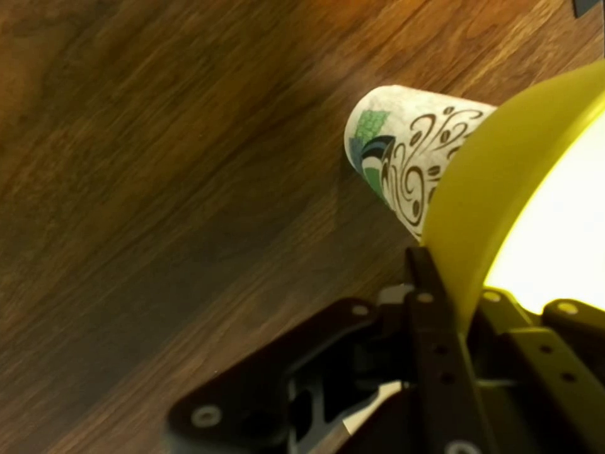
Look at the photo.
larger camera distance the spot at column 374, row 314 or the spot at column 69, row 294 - The spot at column 69, row 294.
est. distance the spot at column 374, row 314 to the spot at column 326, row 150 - 6.9 inches.
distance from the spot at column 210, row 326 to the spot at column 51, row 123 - 6.0 inches.
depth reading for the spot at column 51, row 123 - 8.6 inches.
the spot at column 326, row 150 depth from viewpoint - 11.0 inches.
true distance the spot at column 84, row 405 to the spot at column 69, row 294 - 3.3 inches.
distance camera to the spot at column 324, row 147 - 10.9 inches.
